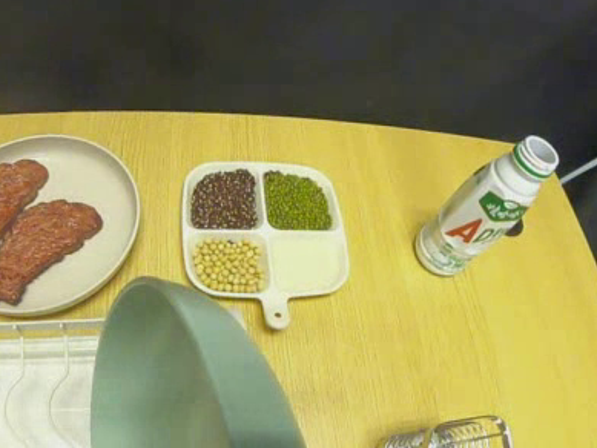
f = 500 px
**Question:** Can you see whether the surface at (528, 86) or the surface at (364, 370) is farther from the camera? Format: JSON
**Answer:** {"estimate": "surface at (528, 86)"}

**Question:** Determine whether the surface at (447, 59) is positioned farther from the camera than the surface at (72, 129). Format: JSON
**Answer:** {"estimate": true}

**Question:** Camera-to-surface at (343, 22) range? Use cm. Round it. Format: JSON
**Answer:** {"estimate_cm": 59}

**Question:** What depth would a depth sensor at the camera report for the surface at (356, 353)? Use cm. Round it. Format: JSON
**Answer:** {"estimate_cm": 45}

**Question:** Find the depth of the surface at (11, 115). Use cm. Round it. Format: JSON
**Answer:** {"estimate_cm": 52}

